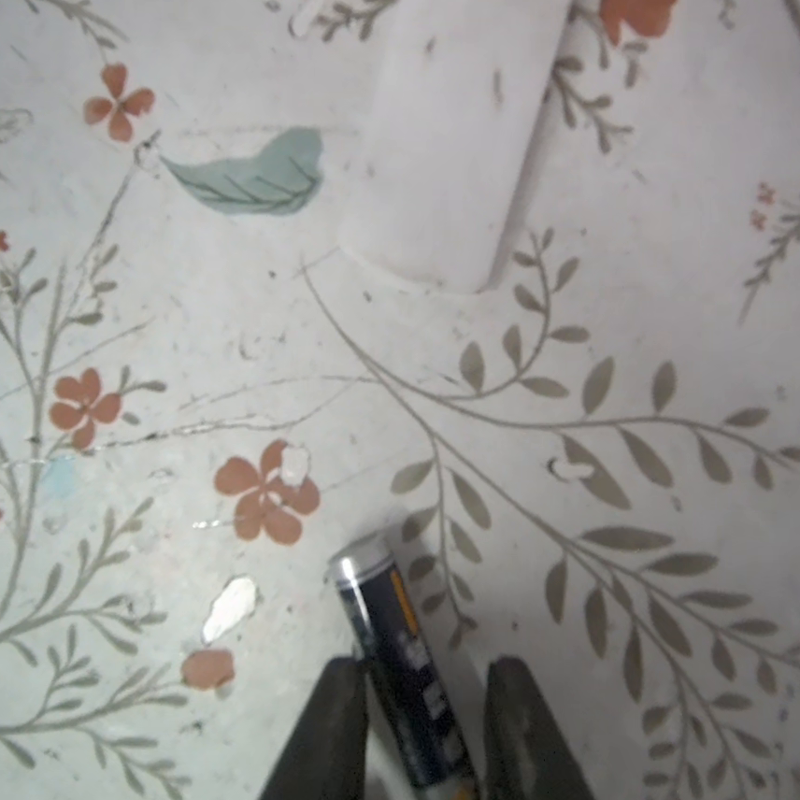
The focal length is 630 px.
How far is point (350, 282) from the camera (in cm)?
10.3
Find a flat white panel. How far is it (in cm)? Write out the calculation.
Location: (463, 75)
Edge pixels: (389, 40), (545, 87)
Apparent span = sqrt((545 - 389)^2 + (87 - 40)^2) = 163 px
Physical span: about 2.4 cm
Distance = focal length * physical span / apparent span = 630 * 2.4 / 163 = 9.3 cm
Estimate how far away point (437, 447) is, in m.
0.100
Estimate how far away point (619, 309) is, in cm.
9.7
